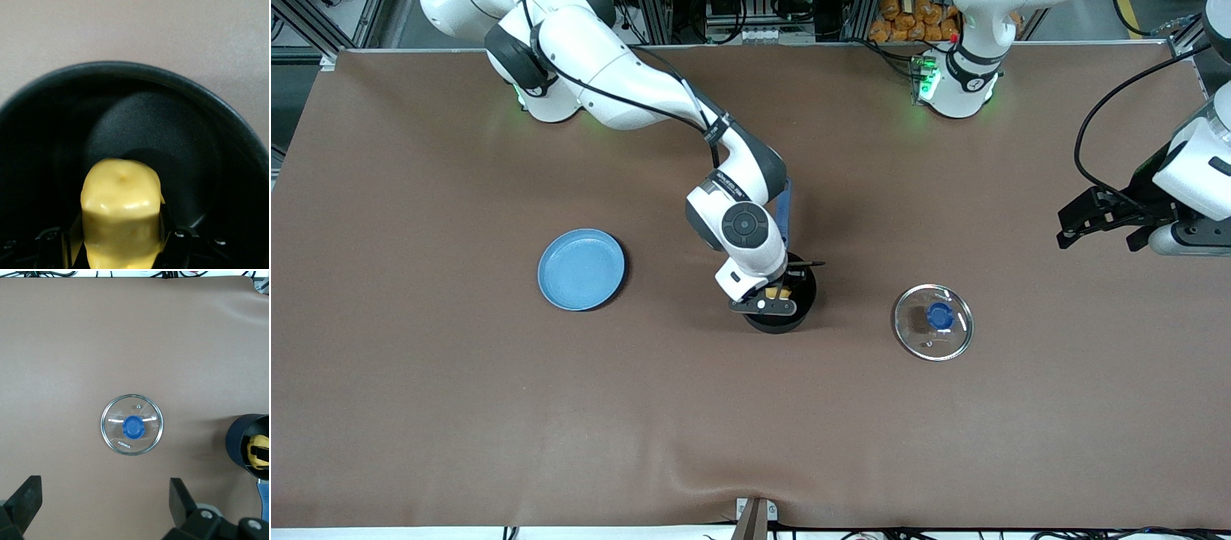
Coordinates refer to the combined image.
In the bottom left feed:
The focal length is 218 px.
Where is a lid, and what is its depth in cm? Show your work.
Position in the image: (132, 424)
Endpoints: (101, 424), (163, 424)
Span in pixels = 163 − 101 = 62 px
True span ≈ 17.2 cm
Depth = focal length × true span / span in pixels = 218 × 17.2 / 62 = 60.5 cm
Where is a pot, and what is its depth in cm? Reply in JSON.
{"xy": [236, 441], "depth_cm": 55.6}
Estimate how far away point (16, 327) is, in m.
0.60
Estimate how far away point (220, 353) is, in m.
0.61
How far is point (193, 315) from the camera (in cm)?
61.0
